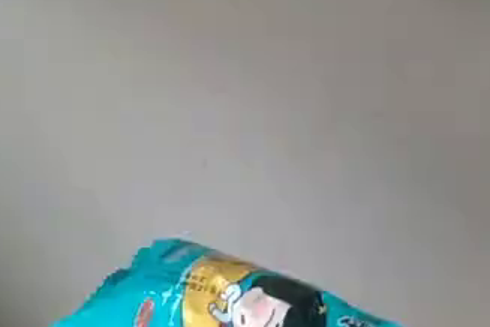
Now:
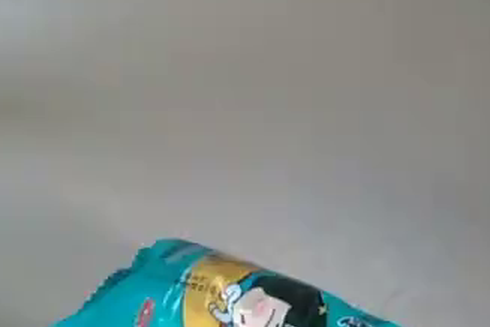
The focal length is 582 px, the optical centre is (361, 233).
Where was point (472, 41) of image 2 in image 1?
out of view
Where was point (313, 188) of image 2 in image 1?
[312, 110]
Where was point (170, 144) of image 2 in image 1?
[180, 11]
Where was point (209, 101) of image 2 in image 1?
out of view
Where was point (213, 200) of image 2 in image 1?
[203, 87]
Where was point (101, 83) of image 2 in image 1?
out of view
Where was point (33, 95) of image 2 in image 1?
out of view
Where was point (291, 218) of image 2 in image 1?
[277, 134]
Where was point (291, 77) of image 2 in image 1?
out of view
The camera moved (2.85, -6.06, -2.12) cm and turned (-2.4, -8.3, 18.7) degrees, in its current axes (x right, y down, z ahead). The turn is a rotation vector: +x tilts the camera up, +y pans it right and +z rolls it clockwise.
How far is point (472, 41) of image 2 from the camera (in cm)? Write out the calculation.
Same point in image 1: out of view, so can't triangulate
Depth by eye ≈ 35.8 cm
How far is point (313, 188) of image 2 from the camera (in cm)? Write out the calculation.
Same point in image 1: (312, 110)
Lens distortion: small
Corrected for the turn = (312, 110) rotated by (2.4, 8.3, -18.7) degrees = (354, 94)
Shift in y = 94 - 188 = -94 px
Pixels from centre = 94 - 233 = -139 px
Depth = (focal length × move down - pixels from centre × move ahead) / shift = (582 × (-6.06) - (-139) × (-2.12)) / (-94) = (-3526.92 - 294.68) / (-94) = -3821.6 / (-94) = 40.7 cm
